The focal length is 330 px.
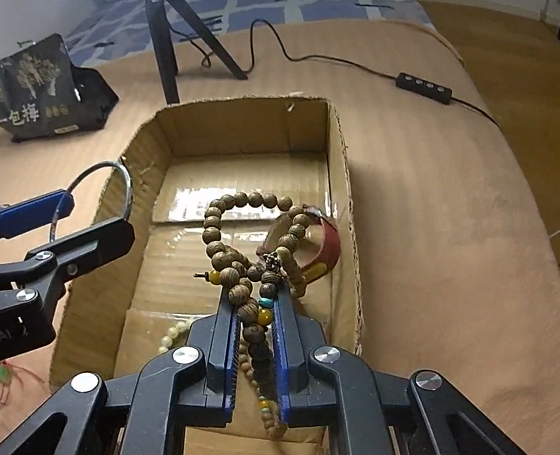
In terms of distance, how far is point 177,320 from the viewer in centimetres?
22.6

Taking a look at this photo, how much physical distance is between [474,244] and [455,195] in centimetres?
5.0

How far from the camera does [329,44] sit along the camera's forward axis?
1.396 feet

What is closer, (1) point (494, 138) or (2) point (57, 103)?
(1) point (494, 138)

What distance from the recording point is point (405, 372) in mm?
195

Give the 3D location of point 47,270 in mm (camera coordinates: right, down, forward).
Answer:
(-87, 18, 101)

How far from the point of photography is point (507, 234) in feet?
0.779

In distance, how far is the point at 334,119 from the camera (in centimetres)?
24.0

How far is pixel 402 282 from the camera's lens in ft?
0.754

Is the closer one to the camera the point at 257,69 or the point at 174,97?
the point at 174,97

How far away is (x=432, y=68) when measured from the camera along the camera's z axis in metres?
0.373

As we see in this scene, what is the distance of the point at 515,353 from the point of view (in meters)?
0.186

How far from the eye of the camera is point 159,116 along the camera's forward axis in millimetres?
272

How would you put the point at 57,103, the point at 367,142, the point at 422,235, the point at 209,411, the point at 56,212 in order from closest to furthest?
1. the point at 209,411
2. the point at 56,212
3. the point at 422,235
4. the point at 367,142
5. the point at 57,103

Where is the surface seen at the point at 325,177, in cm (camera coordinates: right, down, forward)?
(3.9, -4.2, 27.8)

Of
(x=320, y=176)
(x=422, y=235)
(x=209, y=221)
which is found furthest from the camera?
(x=320, y=176)

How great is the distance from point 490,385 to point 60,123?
0.556 meters

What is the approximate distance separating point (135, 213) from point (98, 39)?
0.678 meters

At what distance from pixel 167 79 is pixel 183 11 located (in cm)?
8.5

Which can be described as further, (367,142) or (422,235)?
(367,142)

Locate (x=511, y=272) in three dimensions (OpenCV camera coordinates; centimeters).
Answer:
(18.9, 4.0, 21.9)

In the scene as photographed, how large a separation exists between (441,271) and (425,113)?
0.616 ft

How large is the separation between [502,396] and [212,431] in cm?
20.0
